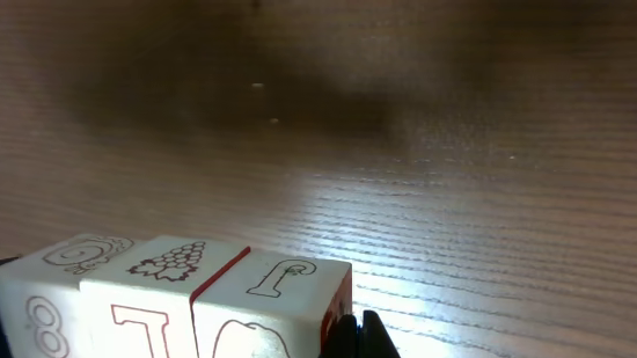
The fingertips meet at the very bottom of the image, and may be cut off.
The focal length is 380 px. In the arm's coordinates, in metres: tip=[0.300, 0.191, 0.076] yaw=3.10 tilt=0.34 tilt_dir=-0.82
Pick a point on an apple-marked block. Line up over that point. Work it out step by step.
Apple-marked block: at (268, 311)
Spot straight below the gripper: (394, 246)
Offset right in the picture ≈ -0.014 m
Offset up in the picture ≈ 0.015 m, ignoring height (the point only appears below the landing spot because of the viewpoint)
Picture right, in the arm's axes = (cos(yaw), sin(yaw)) = (cos(3.10), sin(3.10)) = (-0.999, 0.042)
Picture up, in the arm's axes = (-sin(yaw), cos(yaw)) = (-0.042, -0.999)
Move = offset right × picture right + offset up × picture up = -0.014 × (-0.999, 0.042) + 0.015 × (-0.042, -0.999) = (0.013, -0.016) m
Goal = tip + move = (0.300, 0.191) + (0.013, -0.016) = (0.313, 0.175) m
Length of the move = √(0.013² + (-0.016)²) = 0.021 m
Lined up to begin with (within 0.02 m)? 0.021 ≥ 0.02, so no
